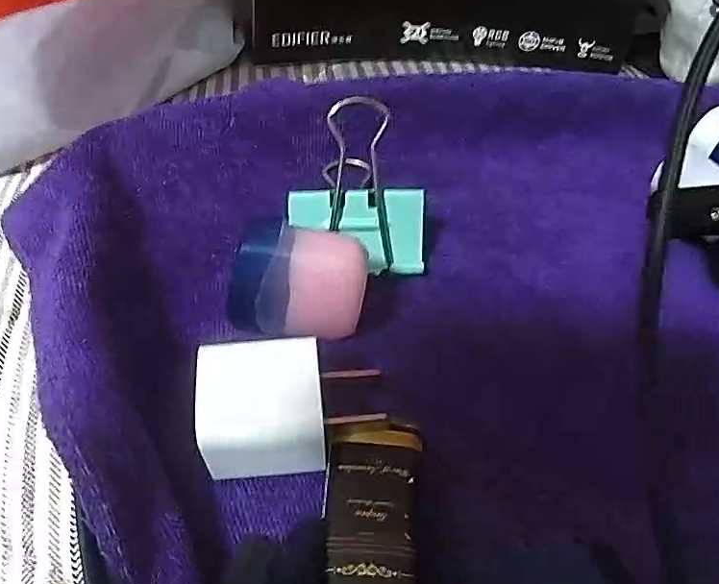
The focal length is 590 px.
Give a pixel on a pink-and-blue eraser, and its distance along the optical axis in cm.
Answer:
[307,292], 14.9 cm

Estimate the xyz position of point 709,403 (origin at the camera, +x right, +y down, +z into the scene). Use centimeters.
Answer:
(10.9, 3.2, 15.9)

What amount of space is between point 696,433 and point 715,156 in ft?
0.454

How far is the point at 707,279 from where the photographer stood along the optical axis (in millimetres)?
196

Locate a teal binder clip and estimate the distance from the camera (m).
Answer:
[369,210], 0.178 m

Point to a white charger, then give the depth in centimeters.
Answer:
(259, 417), 12.3 centimeters

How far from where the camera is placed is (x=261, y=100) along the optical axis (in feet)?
0.645

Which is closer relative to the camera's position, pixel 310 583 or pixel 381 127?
pixel 310 583

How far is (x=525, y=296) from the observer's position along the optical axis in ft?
0.601

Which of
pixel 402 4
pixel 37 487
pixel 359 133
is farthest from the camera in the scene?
pixel 402 4

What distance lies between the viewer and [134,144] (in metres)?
0.184

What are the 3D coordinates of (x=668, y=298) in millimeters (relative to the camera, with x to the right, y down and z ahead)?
(108, -1, 188)

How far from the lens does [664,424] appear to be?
0.505 ft

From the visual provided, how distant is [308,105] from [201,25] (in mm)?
96

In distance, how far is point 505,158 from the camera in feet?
0.749

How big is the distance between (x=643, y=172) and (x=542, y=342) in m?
0.120

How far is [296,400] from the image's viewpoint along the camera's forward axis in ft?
0.414

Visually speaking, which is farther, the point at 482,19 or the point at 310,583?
the point at 482,19

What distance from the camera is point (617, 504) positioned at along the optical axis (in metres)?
0.137

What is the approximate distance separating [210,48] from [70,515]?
8.48 inches

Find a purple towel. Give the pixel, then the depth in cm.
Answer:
(533, 326), 17.5 cm
